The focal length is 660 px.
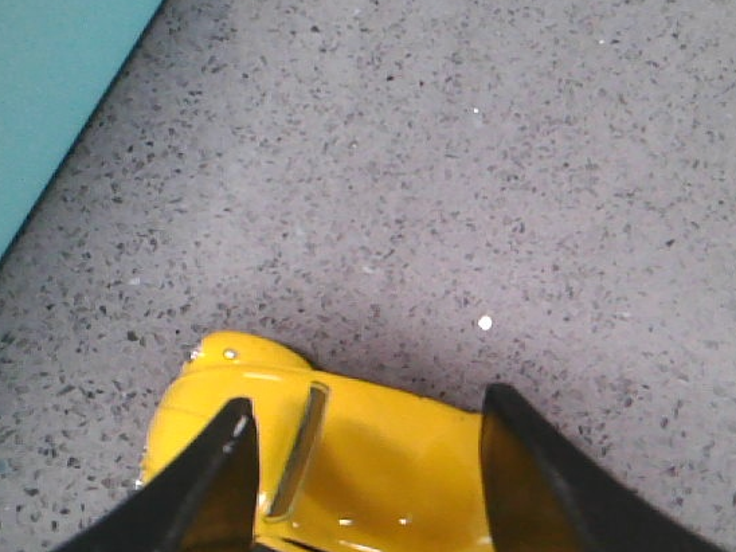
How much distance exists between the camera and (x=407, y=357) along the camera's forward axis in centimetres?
18.1

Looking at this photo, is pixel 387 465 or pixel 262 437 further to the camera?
pixel 387 465

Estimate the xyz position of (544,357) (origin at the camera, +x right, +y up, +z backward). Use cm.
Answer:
(4.9, -2.3, -18.4)

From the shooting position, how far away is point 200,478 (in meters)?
0.085

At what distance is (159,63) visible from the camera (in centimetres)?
21.0

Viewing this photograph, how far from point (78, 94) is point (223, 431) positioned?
129mm

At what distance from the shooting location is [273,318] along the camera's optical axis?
0.182 metres

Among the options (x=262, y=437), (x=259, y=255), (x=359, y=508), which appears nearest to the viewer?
(x=262, y=437)

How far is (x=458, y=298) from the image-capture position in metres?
0.188

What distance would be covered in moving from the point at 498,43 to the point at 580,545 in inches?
7.47

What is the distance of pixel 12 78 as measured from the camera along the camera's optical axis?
155 mm

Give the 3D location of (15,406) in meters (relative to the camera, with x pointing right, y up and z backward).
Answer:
(-0.089, -0.033, -0.168)

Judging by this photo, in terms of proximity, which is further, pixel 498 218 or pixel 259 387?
pixel 498 218

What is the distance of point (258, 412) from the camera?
0.344ft

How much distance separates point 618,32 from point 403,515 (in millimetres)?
183

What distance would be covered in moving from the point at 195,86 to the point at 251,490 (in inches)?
5.80

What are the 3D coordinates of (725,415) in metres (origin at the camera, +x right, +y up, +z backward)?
(0.097, -0.038, -0.182)

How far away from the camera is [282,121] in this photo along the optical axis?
0.206 m

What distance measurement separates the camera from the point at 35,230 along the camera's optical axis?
0.186 meters

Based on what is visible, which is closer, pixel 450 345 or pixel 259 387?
pixel 259 387

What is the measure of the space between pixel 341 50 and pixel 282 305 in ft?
0.299

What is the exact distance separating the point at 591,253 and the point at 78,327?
0.146m

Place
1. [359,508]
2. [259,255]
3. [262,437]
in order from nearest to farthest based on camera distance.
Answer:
[262,437], [359,508], [259,255]
